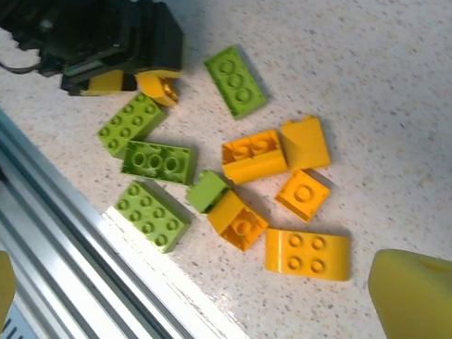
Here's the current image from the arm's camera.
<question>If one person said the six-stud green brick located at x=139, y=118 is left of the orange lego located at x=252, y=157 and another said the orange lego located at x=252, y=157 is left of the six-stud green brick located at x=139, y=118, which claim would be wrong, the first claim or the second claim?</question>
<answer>The second claim.</answer>
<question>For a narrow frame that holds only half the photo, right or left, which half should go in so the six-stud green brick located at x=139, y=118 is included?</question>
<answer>Left.</answer>
